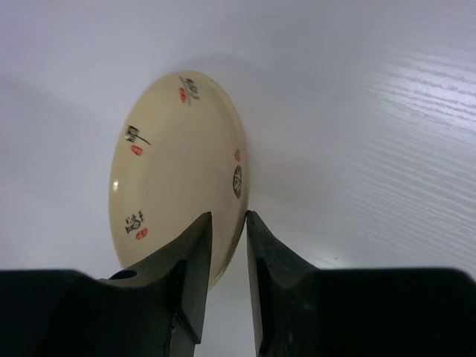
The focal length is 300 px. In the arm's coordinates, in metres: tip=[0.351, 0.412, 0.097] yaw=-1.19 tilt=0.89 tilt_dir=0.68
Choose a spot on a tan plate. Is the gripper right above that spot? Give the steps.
Tan plate: pixel (175, 171)
Going straight down, the gripper lands at: (261, 205)
Offset right in the image ≈ -0.061 m
Offset up in the image ≈ 0.025 m
Image right, in the arm's axes = (cos(yaw), sin(yaw)) = (cos(-1.19), sin(-1.19)) = (0.372, -0.928)
Image up, in the arm's axes = (-sin(yaw), cos(yaw)) = (0.928, 0.372)
Move = offset right × image right + offset up × image up = -0.061 × (0.372, -0.928) + 0.025 × (0.928, 0.372) = (0.001, 0.066) m
Target = tip + move = (0.351, 0.412) + (0.001, 0.066) = (0.352, 0.478) m
Distance to move = √(0.001² + 0.066²) = 0.066 m
Lined up (within 0.02 m)? 0.066 ≥ 0.02, so no
